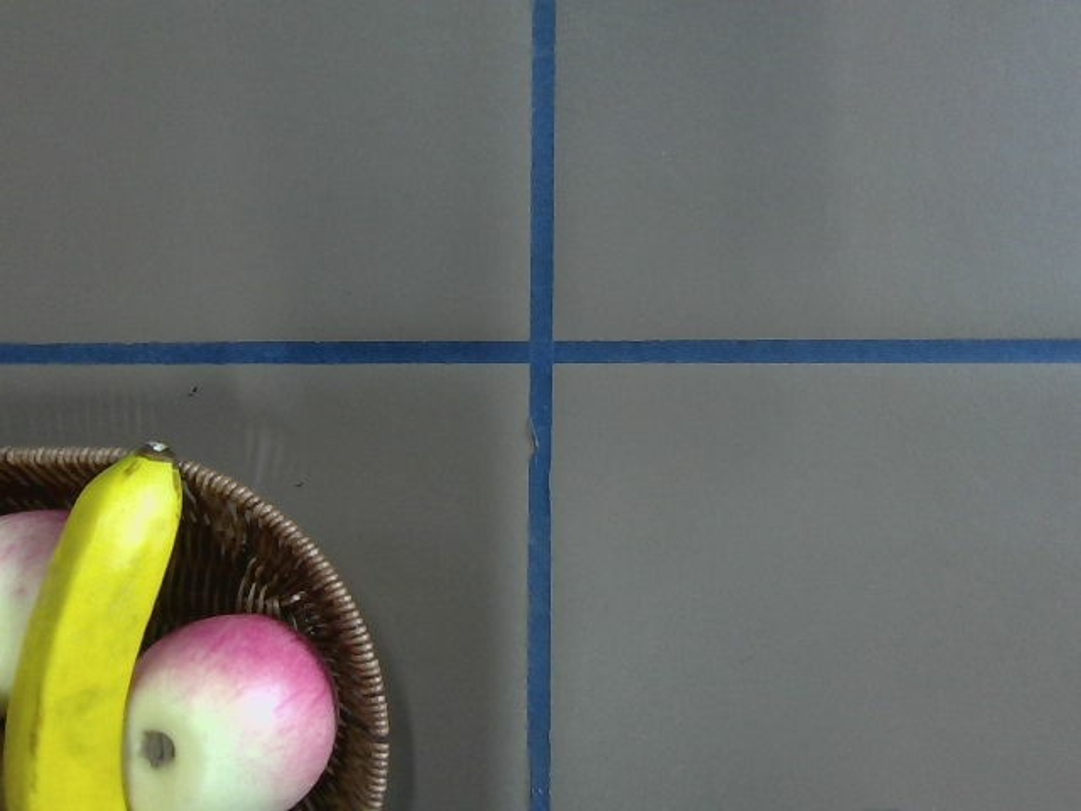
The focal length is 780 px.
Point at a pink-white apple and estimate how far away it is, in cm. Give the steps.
Pixel: (237, 710)
Endpoints: (127, 713), (336, 713)
Size in pixels = 336 - 127 = 209 px
Physical size ≈ 7.3 cm
Distance = focal length * physical size / size in pixels = 780 * 7.3 / 209 = 27.2 cm
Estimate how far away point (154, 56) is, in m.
0.356
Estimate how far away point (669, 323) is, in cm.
34.2
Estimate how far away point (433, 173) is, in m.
0.348
